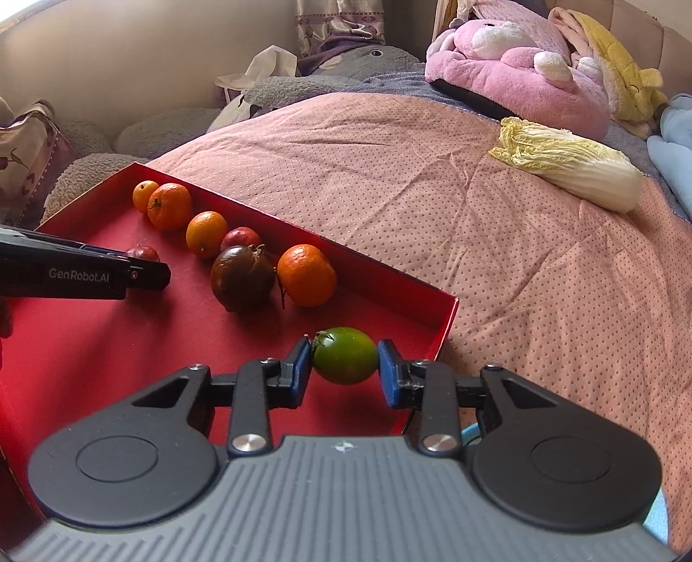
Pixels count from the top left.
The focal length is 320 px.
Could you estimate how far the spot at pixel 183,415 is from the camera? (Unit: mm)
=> 61 mm
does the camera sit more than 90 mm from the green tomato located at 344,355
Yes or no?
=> yes
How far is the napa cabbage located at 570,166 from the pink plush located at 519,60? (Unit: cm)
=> 24.1 cm
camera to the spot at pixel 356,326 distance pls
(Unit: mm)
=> 198 mm
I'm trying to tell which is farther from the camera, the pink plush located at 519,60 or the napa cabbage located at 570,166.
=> the pink plush
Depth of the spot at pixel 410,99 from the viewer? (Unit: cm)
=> 46.2 cm
